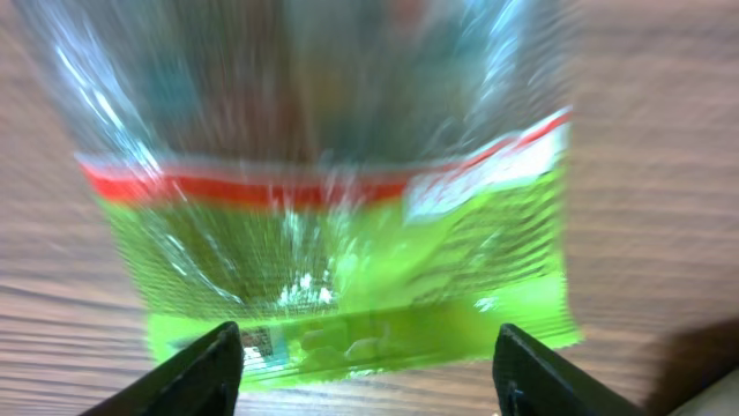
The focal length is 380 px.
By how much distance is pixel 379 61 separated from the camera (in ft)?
0.351

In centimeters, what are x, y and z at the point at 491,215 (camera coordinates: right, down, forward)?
(4.3, 0.3, 12.7)

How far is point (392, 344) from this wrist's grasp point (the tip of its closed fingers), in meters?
0.054

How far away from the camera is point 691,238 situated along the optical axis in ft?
0.462

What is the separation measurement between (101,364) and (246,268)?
7.2 centimetres

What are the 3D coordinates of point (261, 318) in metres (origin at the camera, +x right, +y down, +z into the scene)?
(-0.038, 0.040, 0.135)

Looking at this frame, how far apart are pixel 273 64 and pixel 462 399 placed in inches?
6.01

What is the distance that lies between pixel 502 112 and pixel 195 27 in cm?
9.2

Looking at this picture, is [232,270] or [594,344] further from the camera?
[594,344]

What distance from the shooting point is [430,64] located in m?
0.109

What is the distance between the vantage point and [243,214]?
119mm

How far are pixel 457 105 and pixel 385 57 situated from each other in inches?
1.03

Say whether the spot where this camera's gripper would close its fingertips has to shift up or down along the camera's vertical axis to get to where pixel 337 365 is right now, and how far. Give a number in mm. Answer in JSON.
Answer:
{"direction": "down", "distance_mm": 27}

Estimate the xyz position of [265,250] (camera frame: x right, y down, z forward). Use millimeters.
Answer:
(-34, 15, 125)

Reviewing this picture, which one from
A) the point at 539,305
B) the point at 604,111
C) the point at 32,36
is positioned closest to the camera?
the point at 32,36

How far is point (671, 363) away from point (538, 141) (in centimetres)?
12.9

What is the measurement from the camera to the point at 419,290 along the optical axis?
136 millimetres

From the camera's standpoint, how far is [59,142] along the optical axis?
10.9 cm

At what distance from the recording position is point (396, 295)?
0.445ft

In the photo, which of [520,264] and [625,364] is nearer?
[520,264]

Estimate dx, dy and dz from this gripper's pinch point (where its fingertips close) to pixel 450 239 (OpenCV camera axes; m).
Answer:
(0.029, -0.023, 0.034)

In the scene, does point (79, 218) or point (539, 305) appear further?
point (539, 305)

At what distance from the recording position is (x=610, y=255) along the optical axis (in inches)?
5.54

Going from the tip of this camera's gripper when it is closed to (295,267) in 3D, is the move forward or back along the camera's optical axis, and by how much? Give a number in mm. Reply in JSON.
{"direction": "forward", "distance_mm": 33}

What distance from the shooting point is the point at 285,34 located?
10.2 centimetres

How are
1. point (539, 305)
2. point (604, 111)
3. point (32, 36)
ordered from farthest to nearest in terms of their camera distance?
point (539, 305) > point (604, 111) > point (32, 36)

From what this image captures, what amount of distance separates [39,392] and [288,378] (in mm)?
94
